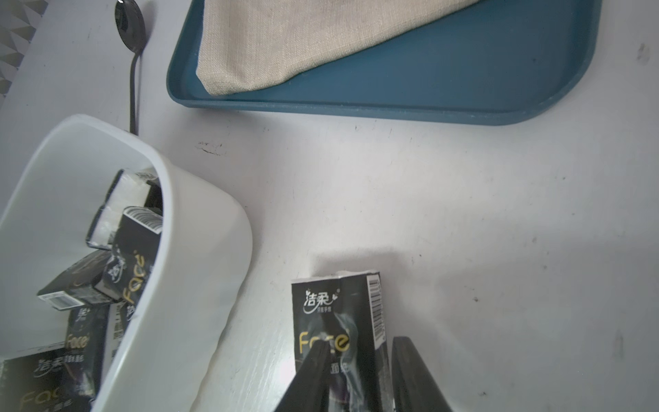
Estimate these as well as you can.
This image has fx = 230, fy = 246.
If the gripper pulled the small black tissue packet located at (79, 288) sideways toward itself, which way would the small black tissue packet located at (79, 288) slide, right or left, from the camera's view?
=> right
If the wrist turned the camera away from the blue tray located at (488, 65), would it be turning right or left?
=> left
